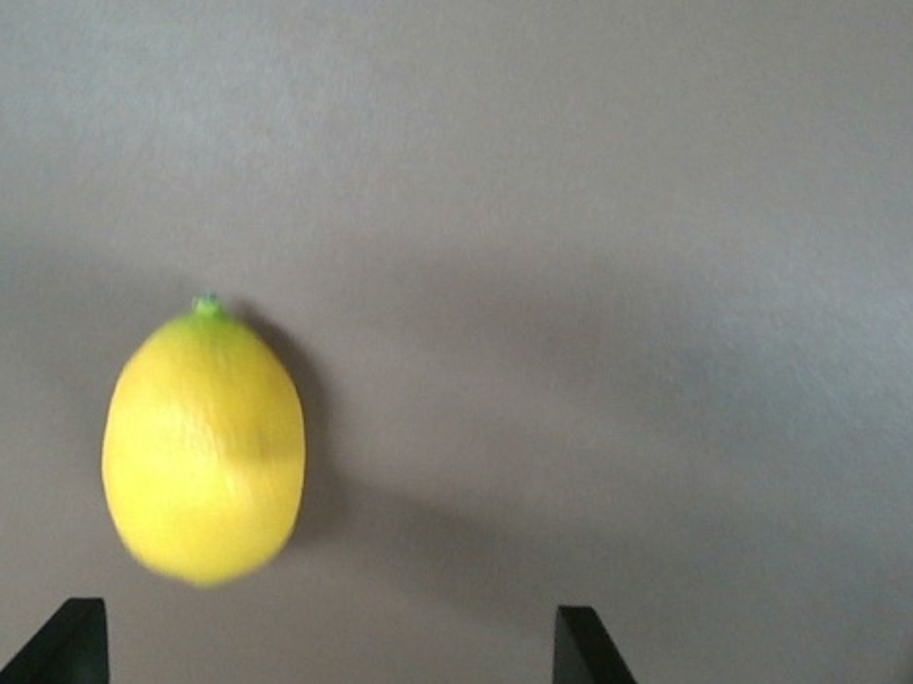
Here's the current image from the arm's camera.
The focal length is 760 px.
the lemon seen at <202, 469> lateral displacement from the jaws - 3.8 cm to the left.
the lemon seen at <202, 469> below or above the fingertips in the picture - Above.
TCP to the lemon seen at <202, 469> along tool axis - 4.5 cm.
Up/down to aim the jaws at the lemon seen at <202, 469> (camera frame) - Up.
